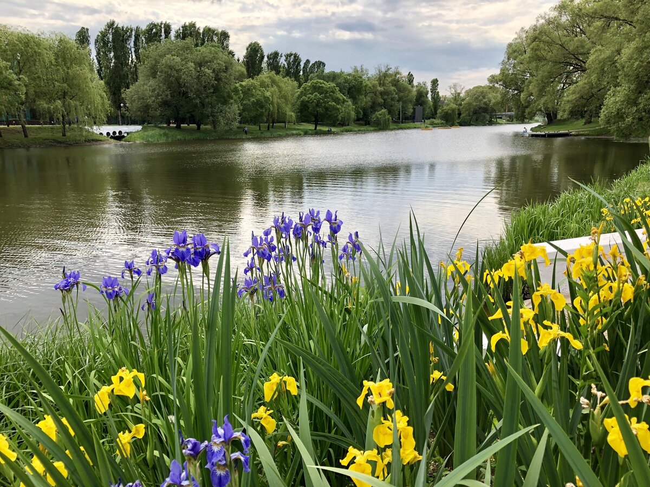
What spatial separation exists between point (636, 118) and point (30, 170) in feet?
88.1

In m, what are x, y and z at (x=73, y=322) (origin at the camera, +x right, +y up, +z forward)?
(-1.48, -0.47, 2.82)

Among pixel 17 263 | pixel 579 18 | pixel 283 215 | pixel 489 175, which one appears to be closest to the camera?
pixel 283 215

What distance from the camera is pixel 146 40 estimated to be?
178 ft

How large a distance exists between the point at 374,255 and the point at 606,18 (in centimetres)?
3052

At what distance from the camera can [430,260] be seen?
6.28 metres

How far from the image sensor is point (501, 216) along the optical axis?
9469mm

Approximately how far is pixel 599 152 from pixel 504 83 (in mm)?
33967

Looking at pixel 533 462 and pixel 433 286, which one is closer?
pixel 533 462

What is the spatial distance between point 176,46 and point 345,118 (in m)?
27.2

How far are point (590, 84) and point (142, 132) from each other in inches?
1328

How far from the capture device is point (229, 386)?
1.09m

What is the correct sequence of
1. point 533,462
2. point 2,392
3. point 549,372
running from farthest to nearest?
point 2,392, point 549,372, point 533,462

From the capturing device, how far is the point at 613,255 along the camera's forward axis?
158cm

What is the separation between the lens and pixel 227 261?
129 centimetres

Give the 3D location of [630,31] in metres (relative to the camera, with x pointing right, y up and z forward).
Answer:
(16.11, 11.22, 25.22)

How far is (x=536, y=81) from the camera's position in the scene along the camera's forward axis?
3844cm

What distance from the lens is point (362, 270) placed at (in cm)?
221

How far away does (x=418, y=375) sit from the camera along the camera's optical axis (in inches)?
48.3

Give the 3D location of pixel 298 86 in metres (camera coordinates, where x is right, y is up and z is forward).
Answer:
(-4.32, 25.34, 76.94)

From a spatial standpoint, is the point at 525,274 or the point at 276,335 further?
the point at 276,335

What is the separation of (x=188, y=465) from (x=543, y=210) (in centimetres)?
640

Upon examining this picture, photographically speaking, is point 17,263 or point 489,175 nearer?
point 17,263
